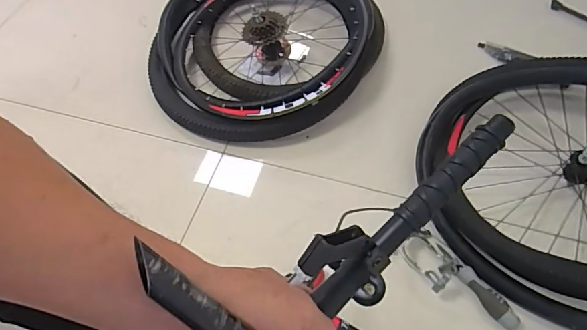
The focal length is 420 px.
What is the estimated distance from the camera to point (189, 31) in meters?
1.071

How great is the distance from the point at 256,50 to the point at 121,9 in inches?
20.68

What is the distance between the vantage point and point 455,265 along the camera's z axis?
2.442 feet

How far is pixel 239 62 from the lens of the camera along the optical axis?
993mm

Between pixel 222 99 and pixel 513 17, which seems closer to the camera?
pixel 222 99

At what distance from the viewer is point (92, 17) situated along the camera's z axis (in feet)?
3.899

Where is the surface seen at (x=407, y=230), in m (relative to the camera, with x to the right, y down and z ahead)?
(0.096, 0.054, 0.361)

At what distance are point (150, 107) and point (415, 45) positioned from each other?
29.37 inches

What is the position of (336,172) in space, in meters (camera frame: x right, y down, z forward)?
(0.088, 0.013, 0.875)

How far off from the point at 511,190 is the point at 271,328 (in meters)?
0.661

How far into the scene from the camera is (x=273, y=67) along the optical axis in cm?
103.1

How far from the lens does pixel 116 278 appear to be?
25.6cm

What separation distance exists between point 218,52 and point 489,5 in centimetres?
74.5

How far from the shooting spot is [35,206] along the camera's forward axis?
0.797 ft

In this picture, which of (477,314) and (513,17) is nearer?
(477,314)

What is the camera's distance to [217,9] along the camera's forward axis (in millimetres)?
1111

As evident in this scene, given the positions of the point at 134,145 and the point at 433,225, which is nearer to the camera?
the point at 433,225

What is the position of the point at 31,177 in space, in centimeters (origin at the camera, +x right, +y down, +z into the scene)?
(-15.7, 0.7, 24.9)

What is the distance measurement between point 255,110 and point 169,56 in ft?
1.057

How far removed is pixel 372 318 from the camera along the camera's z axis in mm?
739

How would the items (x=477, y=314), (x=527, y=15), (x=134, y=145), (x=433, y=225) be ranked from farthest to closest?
(x=527, y=15) → (x=134, y=145) → (x=433, y=225) → (x=477, y=314)

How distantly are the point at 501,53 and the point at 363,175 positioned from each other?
46.5cm

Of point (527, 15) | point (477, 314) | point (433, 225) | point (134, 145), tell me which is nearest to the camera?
point (477, 314)
